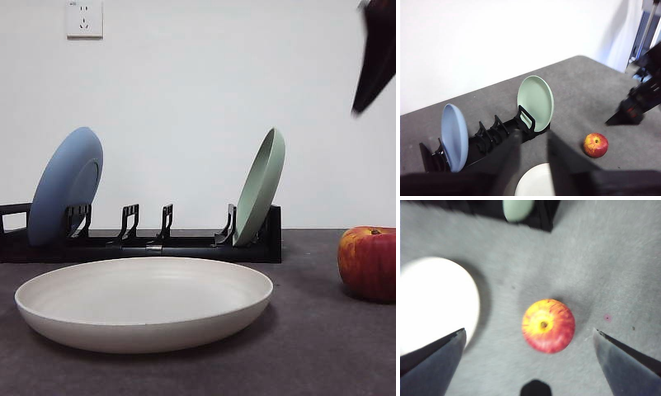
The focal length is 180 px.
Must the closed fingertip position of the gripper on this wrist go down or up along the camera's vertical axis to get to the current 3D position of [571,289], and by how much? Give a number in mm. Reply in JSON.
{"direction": "up", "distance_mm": 38}

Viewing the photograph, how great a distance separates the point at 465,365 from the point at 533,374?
11.4 cm

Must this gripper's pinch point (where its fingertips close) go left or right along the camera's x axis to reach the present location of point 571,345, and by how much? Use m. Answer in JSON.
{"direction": "right", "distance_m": 0.057}

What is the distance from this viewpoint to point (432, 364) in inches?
3.51

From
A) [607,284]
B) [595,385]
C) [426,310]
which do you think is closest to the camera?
[595,385]

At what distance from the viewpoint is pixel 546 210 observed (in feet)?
0.898

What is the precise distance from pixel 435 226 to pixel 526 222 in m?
0.202

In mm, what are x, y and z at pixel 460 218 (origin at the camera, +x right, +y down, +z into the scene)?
(-149, -161, 379)

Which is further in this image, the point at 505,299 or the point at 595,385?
the point at 505,299

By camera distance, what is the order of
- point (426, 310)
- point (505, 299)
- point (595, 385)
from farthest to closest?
point (426, 310), point (505, 299), point (595, 385)

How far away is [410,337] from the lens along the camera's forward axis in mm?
329

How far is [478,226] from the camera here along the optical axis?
14.33 inches

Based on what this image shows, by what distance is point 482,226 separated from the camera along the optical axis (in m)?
0.362

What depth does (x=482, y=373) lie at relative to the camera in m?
0.294

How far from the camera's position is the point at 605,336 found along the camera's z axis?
11.9cm

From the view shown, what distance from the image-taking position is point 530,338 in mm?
233

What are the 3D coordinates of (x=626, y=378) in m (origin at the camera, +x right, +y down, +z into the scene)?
(0.049, 0.043, 0.097)

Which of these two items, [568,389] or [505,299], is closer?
[568,389]

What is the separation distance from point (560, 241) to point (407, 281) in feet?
0.977

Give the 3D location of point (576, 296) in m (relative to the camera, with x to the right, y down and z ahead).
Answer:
(0.067, -0.002, 0.291)

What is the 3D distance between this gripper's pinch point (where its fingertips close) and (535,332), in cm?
10.0

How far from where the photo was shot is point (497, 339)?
0.302 meters

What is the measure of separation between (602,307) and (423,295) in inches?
12.67

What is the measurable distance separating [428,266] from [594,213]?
1.039ft

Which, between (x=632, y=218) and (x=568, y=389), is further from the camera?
(x=632, y=218)

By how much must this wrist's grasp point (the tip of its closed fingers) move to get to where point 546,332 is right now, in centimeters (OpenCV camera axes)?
(1.6, 1.9, 9.7)

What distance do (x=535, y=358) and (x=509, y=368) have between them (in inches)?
1.75
